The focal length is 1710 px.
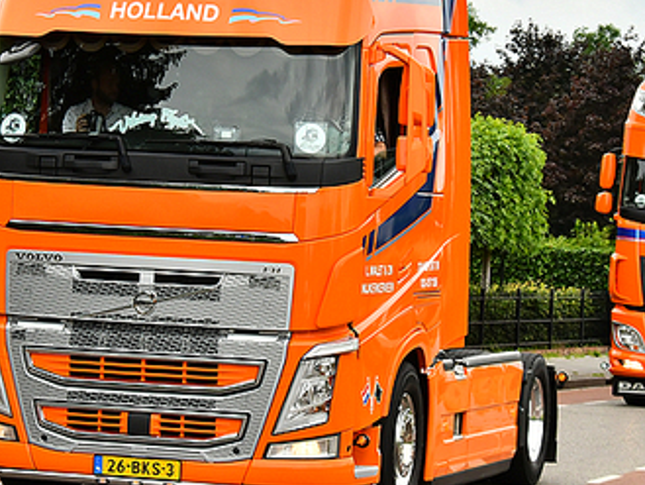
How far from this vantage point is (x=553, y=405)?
14807 millimetres

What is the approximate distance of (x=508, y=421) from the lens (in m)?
13.7

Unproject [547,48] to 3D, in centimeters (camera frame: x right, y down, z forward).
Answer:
(985, -849, 7524)

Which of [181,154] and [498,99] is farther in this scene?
[498,99]

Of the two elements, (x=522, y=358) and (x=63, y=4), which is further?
(x=522, y=358)

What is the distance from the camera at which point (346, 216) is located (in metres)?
10.2

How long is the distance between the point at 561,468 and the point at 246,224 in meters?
6.66

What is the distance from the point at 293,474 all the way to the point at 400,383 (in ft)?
3.85

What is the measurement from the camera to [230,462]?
10.2 m

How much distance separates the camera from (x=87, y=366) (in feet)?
33.9

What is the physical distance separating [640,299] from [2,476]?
555 inches

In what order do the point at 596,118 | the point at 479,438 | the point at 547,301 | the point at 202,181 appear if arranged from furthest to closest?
1. the point at 596,118
2. the point at 547,301
3. the point at 479,438
4. the point at 202,181

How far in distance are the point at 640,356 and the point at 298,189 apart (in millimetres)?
14115

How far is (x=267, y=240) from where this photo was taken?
10.1 m

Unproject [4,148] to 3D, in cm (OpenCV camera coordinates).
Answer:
(-193, -57, 1034)

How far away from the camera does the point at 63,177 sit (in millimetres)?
10217

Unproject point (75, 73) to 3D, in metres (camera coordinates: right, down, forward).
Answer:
(-1.51, -1.03, 10.43)

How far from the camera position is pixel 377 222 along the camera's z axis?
417 inches

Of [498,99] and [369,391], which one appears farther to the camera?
[498,99]

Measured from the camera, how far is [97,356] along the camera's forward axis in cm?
1032

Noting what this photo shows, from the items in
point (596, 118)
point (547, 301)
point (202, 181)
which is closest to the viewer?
point (202, 181)

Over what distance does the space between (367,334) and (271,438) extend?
873mm

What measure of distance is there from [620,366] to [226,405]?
559 inches
